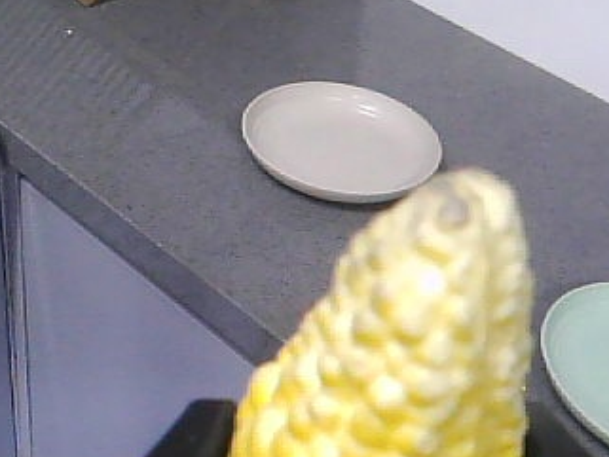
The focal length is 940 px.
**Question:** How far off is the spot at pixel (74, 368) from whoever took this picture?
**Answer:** The camera is 102.3 centimeters from the spot at pixel (74, 368).

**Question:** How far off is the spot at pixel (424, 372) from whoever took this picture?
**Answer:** The camera is 9.5 centimeters from the spot at pixel (424, 372).

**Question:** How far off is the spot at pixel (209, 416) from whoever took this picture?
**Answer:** The camera is 11.4 centimeters from the spot at pixel (209, 416).

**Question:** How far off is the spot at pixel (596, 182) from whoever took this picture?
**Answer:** The camera is 97.2 centimeters from the spot at pixel (596, 182).

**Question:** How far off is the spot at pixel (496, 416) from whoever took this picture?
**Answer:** The camera is 10.0 centimeters from the spot at pixel (496, 416).

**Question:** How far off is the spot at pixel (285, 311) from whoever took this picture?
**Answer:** The camera is 76.0 centimeters from the spot at pixel (285, 311).

